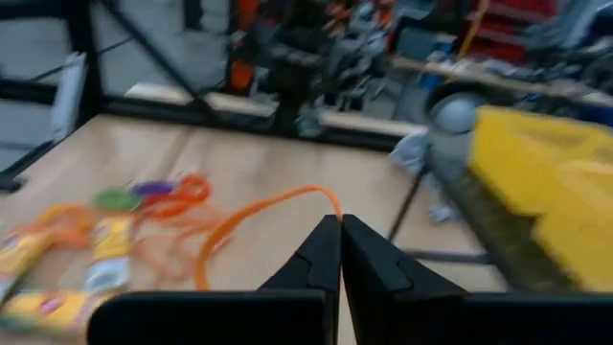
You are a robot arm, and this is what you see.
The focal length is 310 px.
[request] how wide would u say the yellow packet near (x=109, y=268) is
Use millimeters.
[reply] About 34 mm across.
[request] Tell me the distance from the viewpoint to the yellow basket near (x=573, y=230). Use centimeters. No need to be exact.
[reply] Estimated at 21 cm.
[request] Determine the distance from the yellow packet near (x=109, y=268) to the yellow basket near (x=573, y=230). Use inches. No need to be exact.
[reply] It comes to 15 in.
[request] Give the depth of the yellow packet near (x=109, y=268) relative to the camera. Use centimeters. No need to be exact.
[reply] Close to 30 cm.
